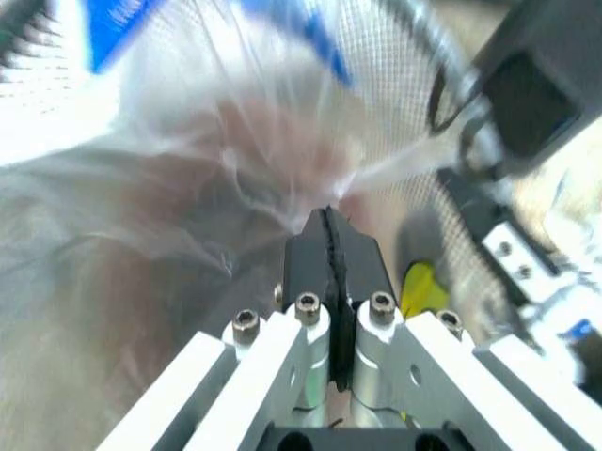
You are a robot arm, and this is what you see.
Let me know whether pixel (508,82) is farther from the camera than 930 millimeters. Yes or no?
No.
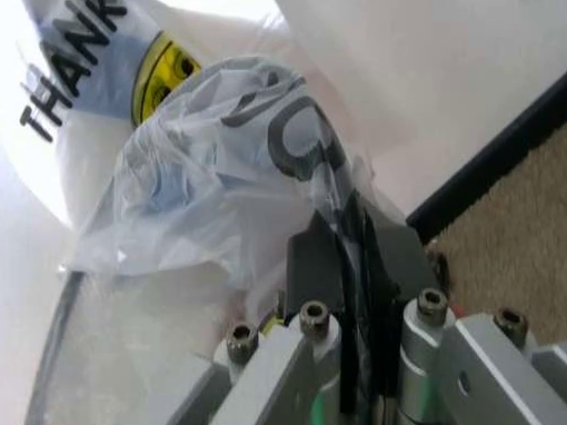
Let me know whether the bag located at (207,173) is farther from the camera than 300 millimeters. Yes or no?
No.
